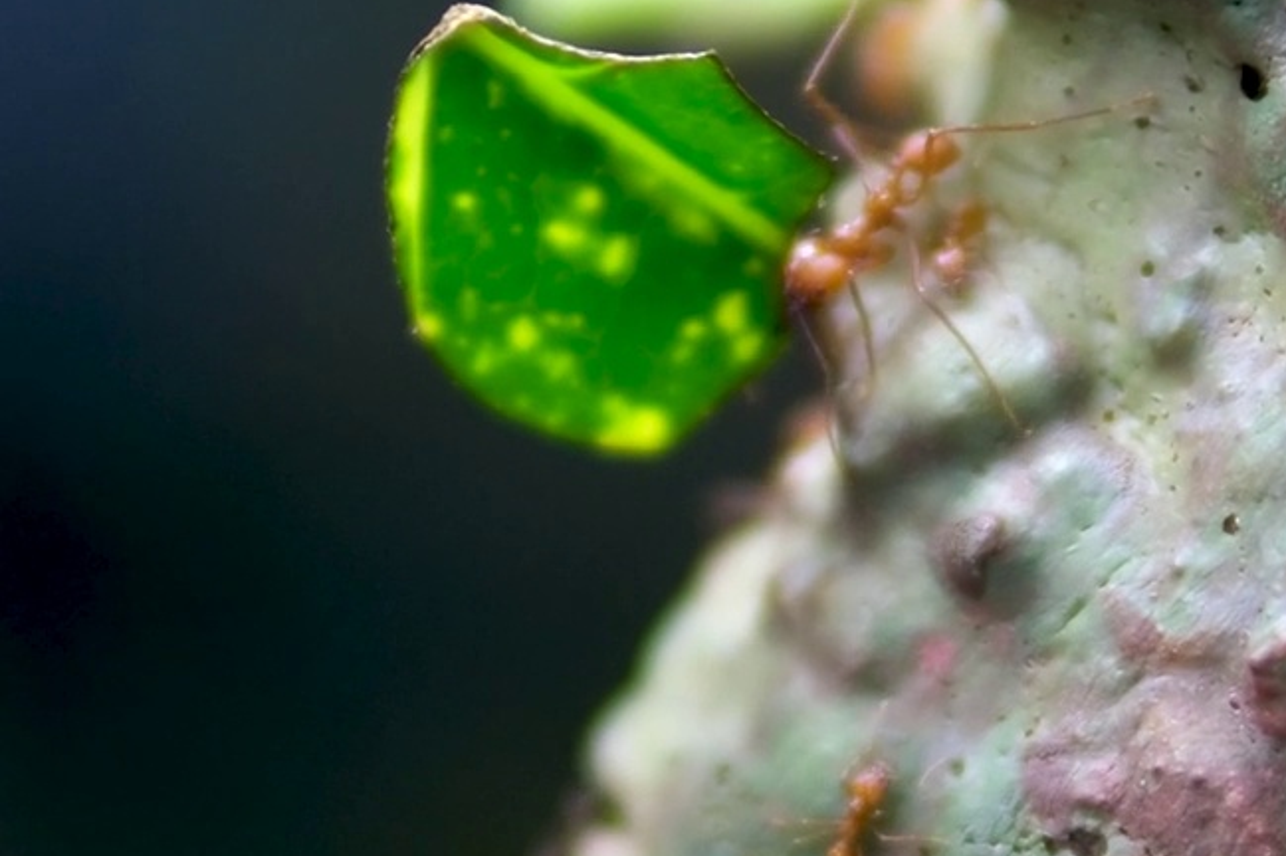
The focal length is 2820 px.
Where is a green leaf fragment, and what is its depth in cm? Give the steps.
Pixel: (593, 228)
Opposite edges: (415, 56), (746, 379)
Size in pixels = √((746 − 415)² + (379 − 56)²) = 462 px
True size ≈ 1.5 cm
Depth = focal length × true size / size in pixels = 2820 × 1.5 / 462 = 9.2 cm
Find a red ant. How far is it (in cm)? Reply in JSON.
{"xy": [882, 232], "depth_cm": 9.1}
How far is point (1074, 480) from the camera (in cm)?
8.3
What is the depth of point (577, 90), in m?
0.09
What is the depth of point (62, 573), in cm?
11.5
